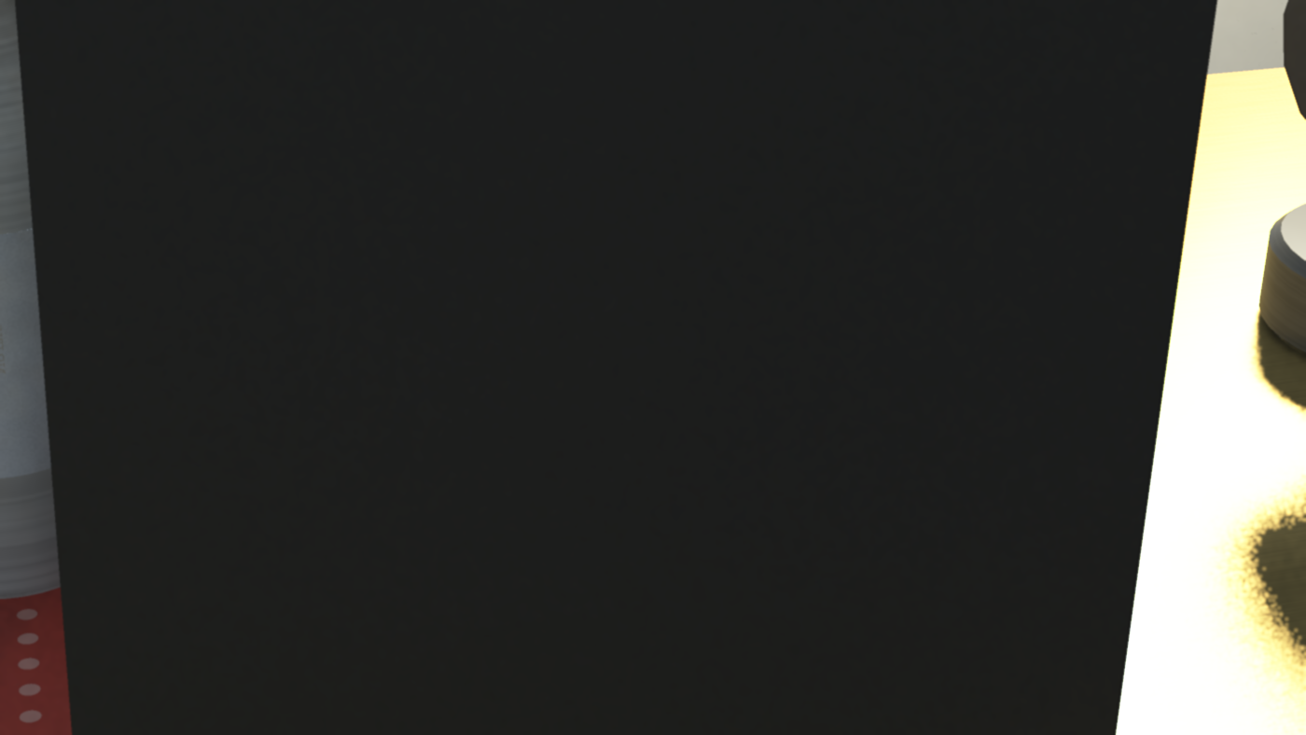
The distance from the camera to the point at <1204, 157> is 111.3 cm.
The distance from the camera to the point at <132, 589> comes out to 64.4 cm.
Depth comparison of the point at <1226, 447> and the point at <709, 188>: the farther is the point at <1226, 447>.
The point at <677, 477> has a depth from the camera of 63.5 cm.
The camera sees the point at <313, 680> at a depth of 65.8 cm.
